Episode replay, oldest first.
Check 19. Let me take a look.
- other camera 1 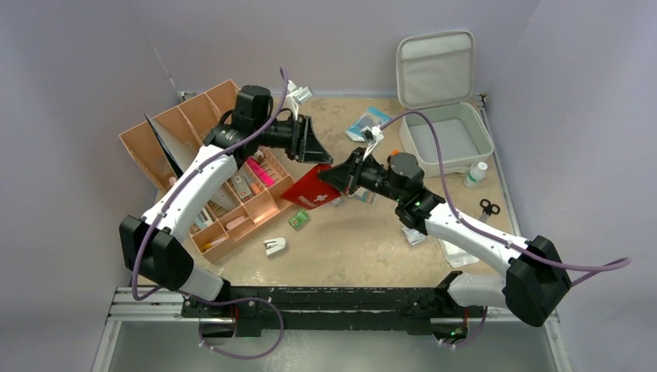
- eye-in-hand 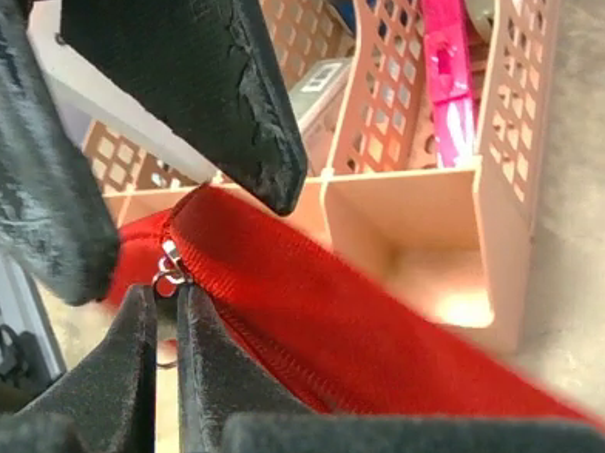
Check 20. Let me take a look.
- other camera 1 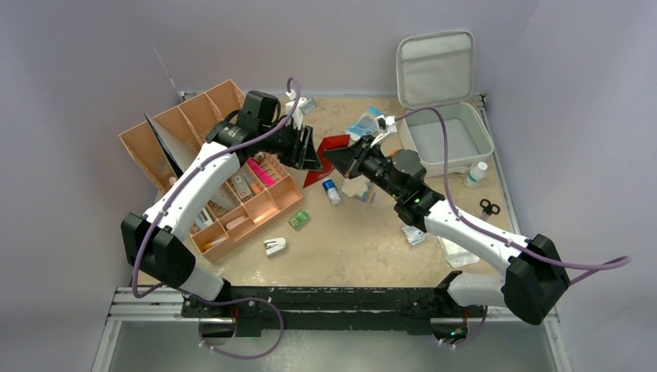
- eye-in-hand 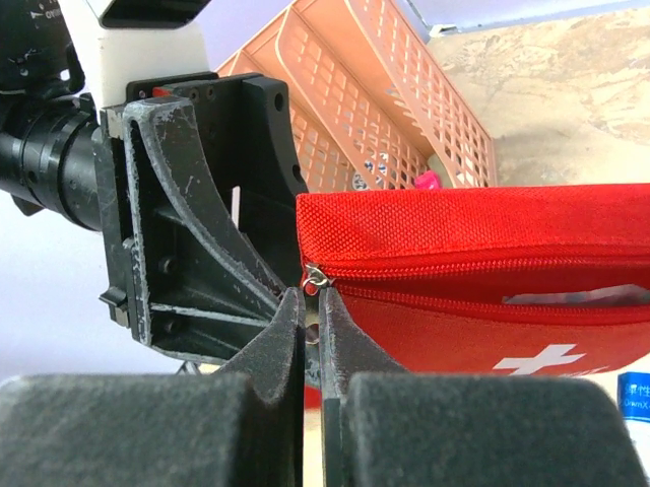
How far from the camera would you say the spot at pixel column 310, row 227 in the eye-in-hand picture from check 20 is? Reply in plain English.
That's 146 mm.
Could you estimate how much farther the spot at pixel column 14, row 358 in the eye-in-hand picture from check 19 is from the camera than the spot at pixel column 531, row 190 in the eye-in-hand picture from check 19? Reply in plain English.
Around 163 mm deeper.
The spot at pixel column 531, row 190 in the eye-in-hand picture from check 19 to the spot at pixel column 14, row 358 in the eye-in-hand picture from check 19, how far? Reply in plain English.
Straight line: 438 mm.
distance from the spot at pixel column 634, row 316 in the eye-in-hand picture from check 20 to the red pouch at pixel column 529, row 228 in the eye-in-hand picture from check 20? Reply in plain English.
Best guess: 57 mm.
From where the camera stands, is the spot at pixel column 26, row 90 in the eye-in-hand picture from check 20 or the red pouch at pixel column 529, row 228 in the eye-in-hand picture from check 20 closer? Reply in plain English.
The red pouch at pixel column 529, row 228 in the eye-in-hand picture from check 20, I think.
